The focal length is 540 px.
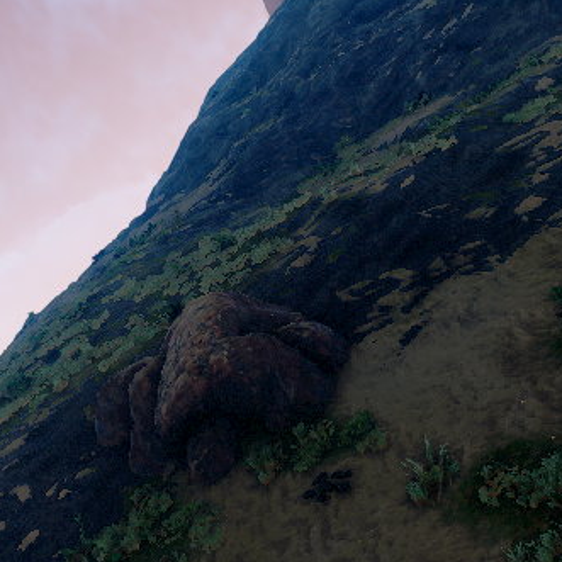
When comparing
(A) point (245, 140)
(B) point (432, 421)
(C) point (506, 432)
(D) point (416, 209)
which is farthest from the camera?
(A) point (245, 140)

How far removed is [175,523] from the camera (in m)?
9.12

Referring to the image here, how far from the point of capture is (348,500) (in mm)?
7269

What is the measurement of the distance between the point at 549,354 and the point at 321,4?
3748cm

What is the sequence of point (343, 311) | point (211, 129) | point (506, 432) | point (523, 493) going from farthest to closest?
point (211, 129), point (343, 311), point (506, 432), point (523, 493)

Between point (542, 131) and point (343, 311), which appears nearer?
point (343, 311)

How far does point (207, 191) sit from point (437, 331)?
21.3 m

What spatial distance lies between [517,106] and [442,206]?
5419 millimetres

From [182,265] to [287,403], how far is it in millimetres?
11421

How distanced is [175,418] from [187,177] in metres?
27.9

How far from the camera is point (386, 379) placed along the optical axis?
9419 mm

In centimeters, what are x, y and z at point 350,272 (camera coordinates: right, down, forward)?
(163, -24, 1294)

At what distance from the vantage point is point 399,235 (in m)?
13.1

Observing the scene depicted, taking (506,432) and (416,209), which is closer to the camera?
(506,432)

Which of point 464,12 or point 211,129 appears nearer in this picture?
point 464,12

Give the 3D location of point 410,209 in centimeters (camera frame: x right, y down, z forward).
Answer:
(326, -185, 1379)

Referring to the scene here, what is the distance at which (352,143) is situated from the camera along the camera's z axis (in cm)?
2426

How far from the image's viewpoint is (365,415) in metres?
8.75

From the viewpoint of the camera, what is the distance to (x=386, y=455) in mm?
7613

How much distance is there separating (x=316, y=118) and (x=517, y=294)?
20847 millimetres

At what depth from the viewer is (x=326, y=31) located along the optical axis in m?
35.0

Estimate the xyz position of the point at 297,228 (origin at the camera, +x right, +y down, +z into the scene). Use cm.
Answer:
(48, -162, 1623)

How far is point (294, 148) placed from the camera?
2743 cm
